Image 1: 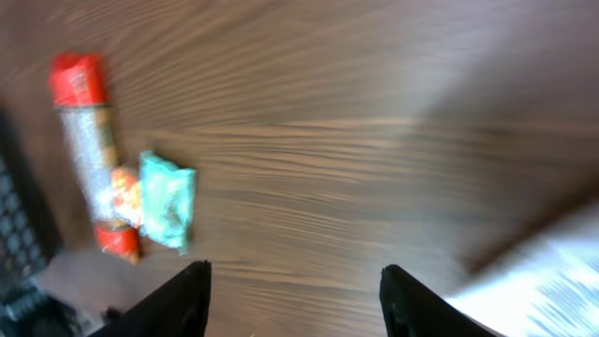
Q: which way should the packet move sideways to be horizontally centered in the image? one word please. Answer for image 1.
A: right
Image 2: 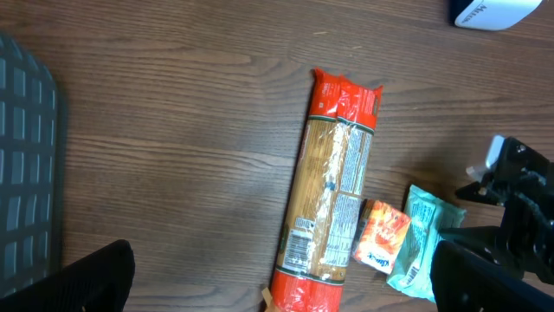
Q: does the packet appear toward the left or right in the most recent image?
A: right
